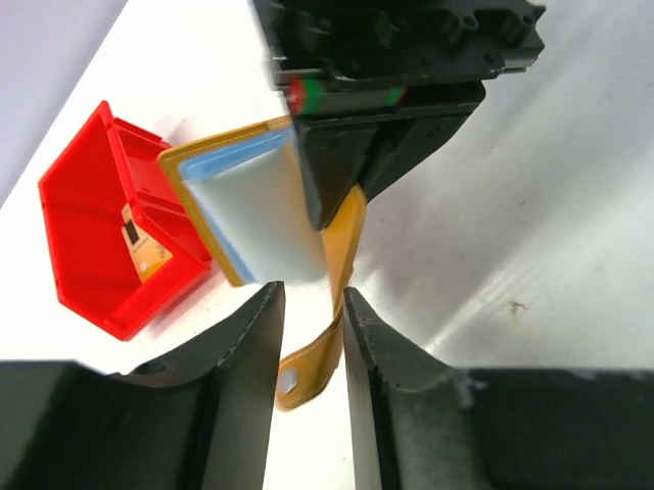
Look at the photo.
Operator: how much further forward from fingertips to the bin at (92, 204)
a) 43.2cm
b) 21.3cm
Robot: b
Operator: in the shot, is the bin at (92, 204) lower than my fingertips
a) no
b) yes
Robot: a
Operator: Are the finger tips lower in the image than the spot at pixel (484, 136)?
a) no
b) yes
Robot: b
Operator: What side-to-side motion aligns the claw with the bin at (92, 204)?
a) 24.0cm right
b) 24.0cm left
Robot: b
